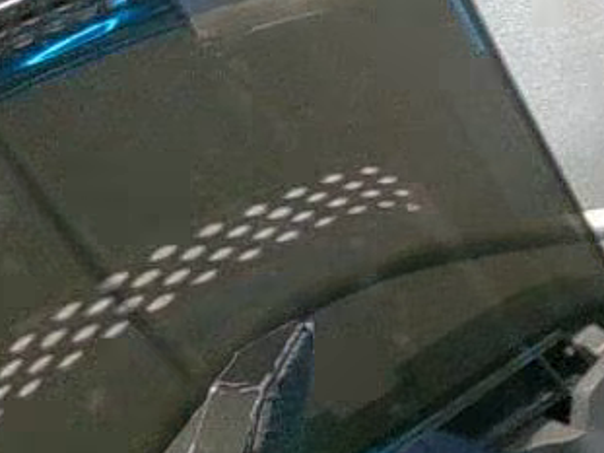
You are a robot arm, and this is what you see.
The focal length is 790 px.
[request] Give the depth of the point at (x=342, y=261) relative to the camera. Answer in cm.
[reply] about 40.6 centimetres
[request] How far from the camera would you say the point at (x=418, y=53) is, in cm?
[reply] about 40.9 centimetres
[request] In this photo, does the point at (x=498, y=140) lie less than 93 centimetres from the point the shot was taken from?
[reply] yes
